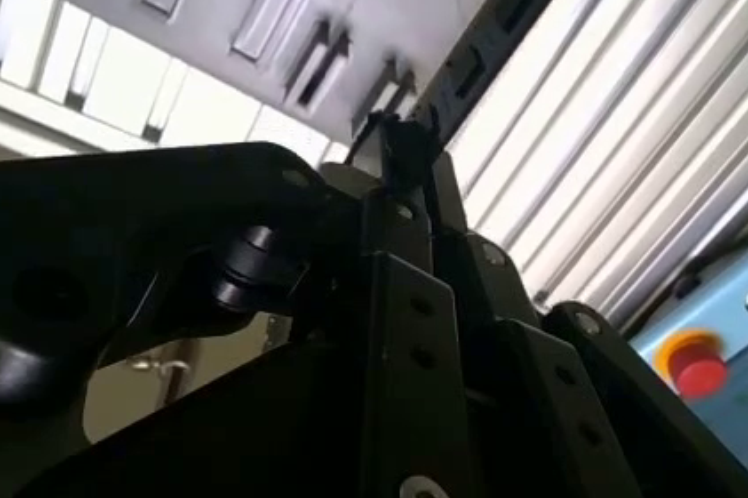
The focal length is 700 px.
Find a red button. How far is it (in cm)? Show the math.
Pixel: (695, 367)
Edges: (685, 345), (709, 393)
Size in the image = sqrt((709 - 685)**2 + (393 - 345)**2) = 54 px
True size ~ 2.9 cm
Depth = focal length * true size / size in the image = 700 * 2.9 / 54 = 37.6 cm
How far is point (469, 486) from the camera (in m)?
0.068
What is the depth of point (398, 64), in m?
0.330
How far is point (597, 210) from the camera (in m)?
0.386
